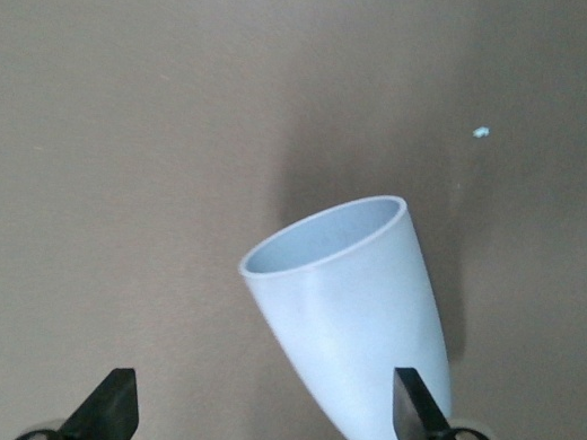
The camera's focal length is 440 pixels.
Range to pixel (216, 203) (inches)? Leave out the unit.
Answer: 9.2
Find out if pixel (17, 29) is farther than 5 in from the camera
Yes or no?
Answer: Yes
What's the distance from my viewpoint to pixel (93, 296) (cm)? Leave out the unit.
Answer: 24.9
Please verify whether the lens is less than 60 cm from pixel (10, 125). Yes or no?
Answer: Yes
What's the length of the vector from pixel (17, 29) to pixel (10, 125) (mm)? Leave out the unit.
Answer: 51
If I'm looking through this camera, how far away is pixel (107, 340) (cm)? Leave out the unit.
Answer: 25.2
